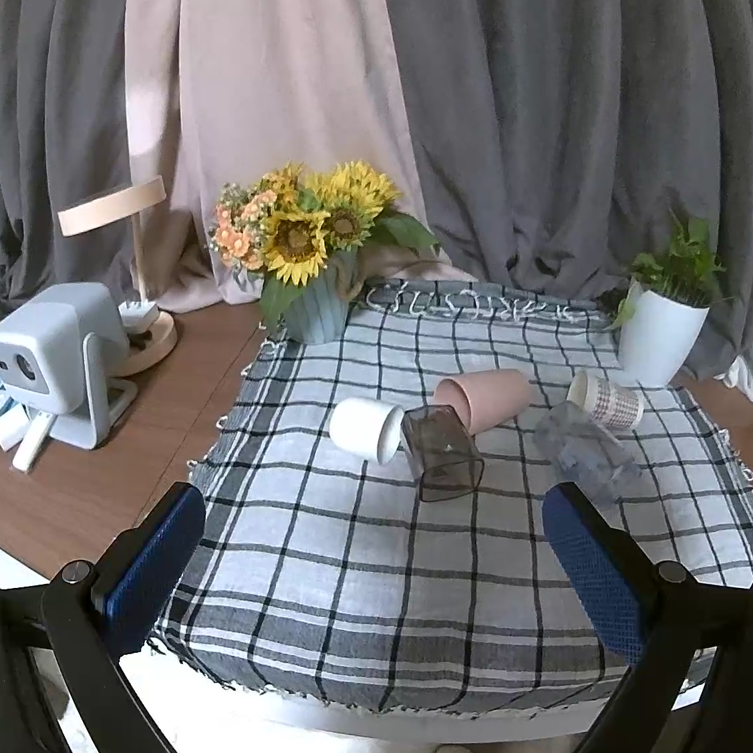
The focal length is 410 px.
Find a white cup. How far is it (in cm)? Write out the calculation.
Position in the image: (365, 428)
Opposite edges: (359, 457), (372, 399)
Size in the image = √((372 - 359)² + (457 - 399)²) = 59 px
True size ≈ 6.2 cm
Distance from the camera = focal length · true size / size in the image = 410 · 6.2 / 59 = 43.1 cm
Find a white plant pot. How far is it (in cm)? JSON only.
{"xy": [659, 337], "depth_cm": 50.3}
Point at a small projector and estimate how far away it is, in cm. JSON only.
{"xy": [58, 363], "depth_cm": 37.2}
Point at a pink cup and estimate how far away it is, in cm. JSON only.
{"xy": [486, 397], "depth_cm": 44.8}
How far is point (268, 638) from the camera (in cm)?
28.2
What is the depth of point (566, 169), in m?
0.543
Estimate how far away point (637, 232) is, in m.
0.599
